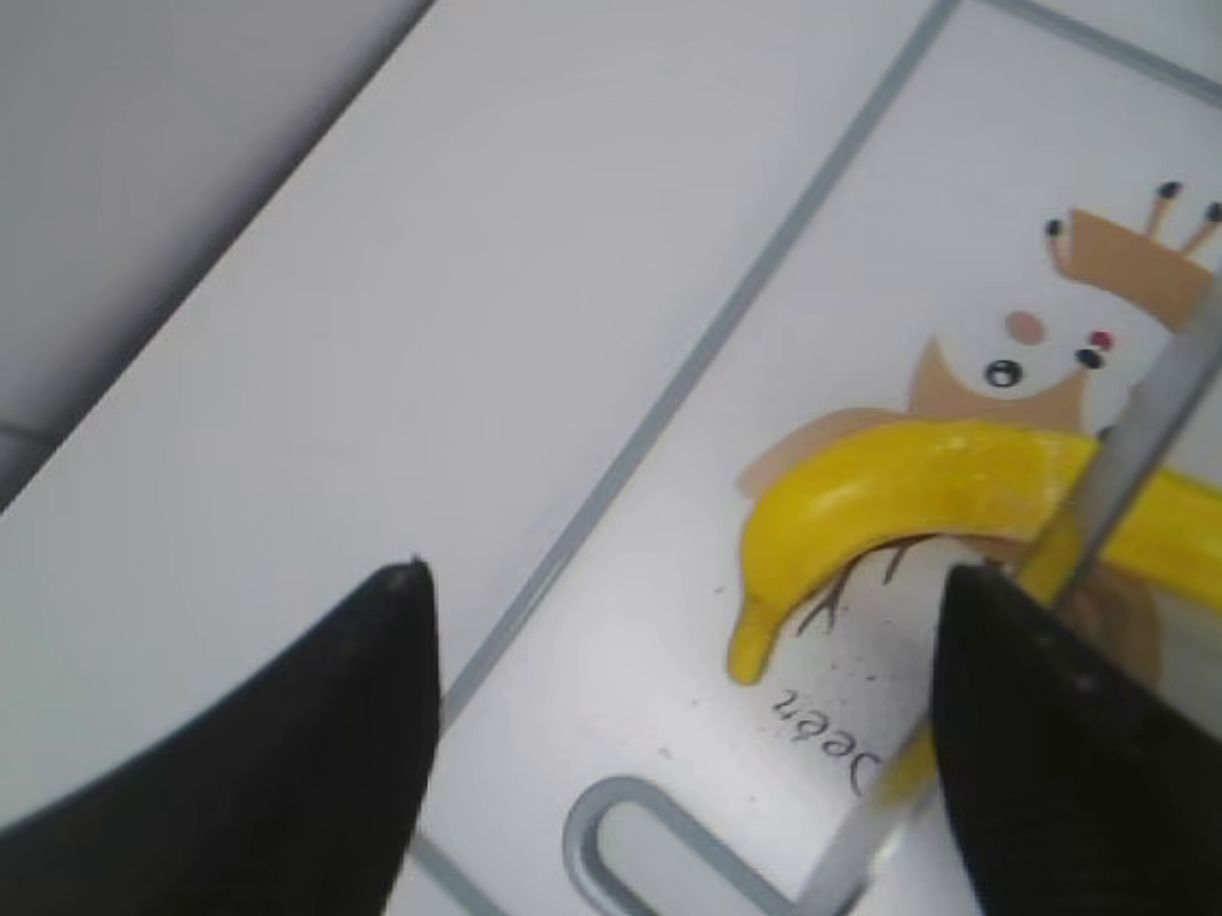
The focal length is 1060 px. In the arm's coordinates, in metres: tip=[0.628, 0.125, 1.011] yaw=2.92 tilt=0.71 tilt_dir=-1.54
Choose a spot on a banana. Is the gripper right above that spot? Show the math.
Banana: at (886, 482)
Where the gripper would land: (825, 698)
Gap right in the picture ≈ 0.022 m
Gap up in the picture ≈ 0.059 m
Picture right, in the arm's axes = (cos(yaw), sin(yaw)) = (cos(2.92), sin(2.92)) = (-0.976, 0.220)
Picture up, in the arm's axes = (-sin(yaw), cos(yaw)) = (-0.220, -0.976)
Move = gap right × picture right + gap up × picture up = 0.022 × (-0.976, 0.220) + 0.059 × (-0.220, -0.976) = (-0.034, -0.053) m
Target = tip + move = (0.628, 0.125) + (-0.034, -0.053) = (0.594, 0.072) m
Length of the move = √((-0.034)² + (-0.053)²) = 0.063 m
Lined up (within 0.02 m)? 0.063 ≥ 0.02, so no
